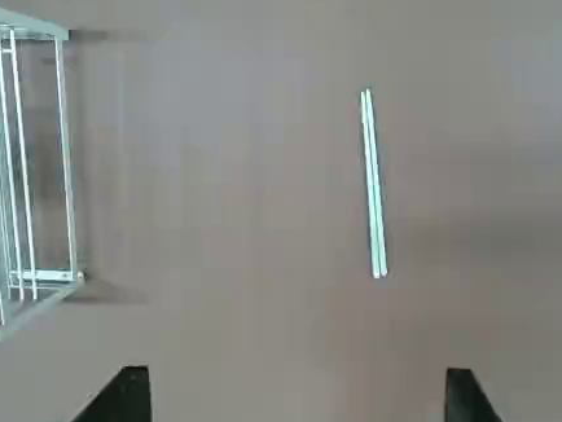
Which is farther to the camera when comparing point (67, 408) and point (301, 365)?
point (67, 408)

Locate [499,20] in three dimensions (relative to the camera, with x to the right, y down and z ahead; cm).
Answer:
(24.9, -21.8, 55.1)

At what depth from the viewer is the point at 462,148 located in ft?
1.910

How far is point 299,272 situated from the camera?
2.082 ft

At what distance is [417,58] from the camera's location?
570 mm

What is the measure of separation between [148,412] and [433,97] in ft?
1.692

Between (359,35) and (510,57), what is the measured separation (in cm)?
17.7

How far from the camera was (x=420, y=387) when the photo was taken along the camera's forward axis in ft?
2.109

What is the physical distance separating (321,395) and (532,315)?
0.292 m

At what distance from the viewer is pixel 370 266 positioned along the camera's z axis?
0.622 meters

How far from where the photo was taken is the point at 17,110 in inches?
24.30

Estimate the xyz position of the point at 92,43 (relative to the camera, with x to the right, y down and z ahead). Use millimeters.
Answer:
(-221, -198, 614)

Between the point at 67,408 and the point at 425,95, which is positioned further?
the point at 67,408

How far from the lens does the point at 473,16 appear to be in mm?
554

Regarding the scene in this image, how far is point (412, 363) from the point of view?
0.638 meters

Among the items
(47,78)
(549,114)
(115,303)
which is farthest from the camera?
(115,303)

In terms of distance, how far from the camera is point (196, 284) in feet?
2.146

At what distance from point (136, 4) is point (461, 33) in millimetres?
378

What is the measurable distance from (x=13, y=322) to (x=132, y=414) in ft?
1.505

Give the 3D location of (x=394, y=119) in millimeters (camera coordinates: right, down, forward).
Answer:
(135, -108, 586)

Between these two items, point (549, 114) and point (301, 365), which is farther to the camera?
point (301, 365)

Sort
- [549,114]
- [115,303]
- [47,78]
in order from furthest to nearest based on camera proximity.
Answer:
[115,303] → [47,78] → [549,114]

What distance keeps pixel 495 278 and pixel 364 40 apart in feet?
1.087
